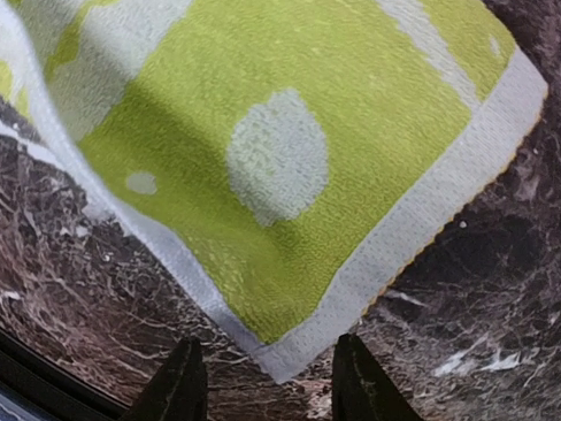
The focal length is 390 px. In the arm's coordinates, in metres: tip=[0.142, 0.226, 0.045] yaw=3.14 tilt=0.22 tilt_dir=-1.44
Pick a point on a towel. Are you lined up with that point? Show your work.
Towel: pixel (278, 131)
Where the gripper would land: (271, 297)
Offset right in the image ≈ 0.002 m
Offset up in the image ≈ 0.053 m
Image right, in the arm's axes = (cos(yaw), sin(yaw)) = (cos(3.14), sin(3.14)) = (-1.000, 0.002)
Image up, in the arm's axes = (-sin(yaw), cos(yaw)) = (-0.002, -1.000)
Move = offset right * image right + offset up * image up = 0.002 * (-1.000, 0.002) + 0.053 * (-0.002, -1.000) = (-0.002, -0.053) m
Target = tip + move = (0.142, 0.226) + (-0.002, -0.053) = (0.140, 0.173) m
Distance to move = sqrt((-0.002)^2 + (-0.053)^2) = 0.053 m
Lined up (within 0.02 m)? 0.053 >= 0.02, so no
